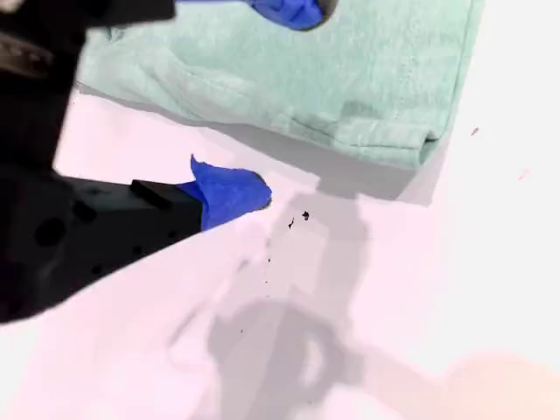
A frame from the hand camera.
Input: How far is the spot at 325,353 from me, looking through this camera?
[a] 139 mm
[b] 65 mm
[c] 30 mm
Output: [a]
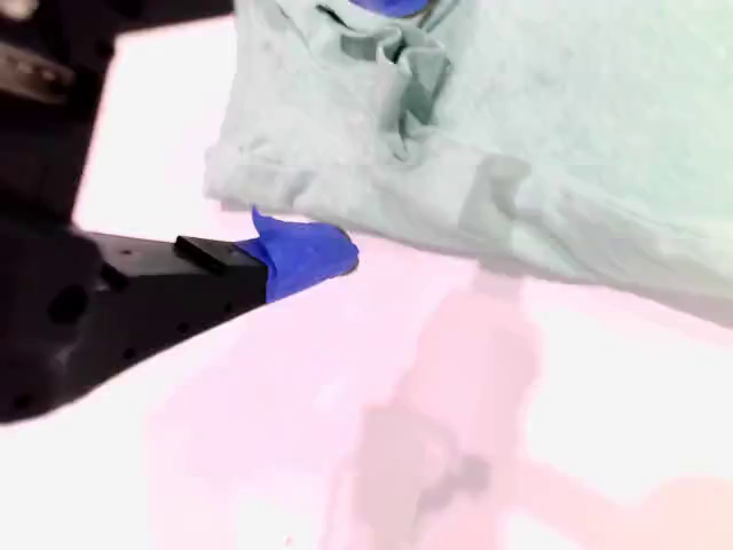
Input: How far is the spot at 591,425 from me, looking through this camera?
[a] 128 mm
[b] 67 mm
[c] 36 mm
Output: [a]
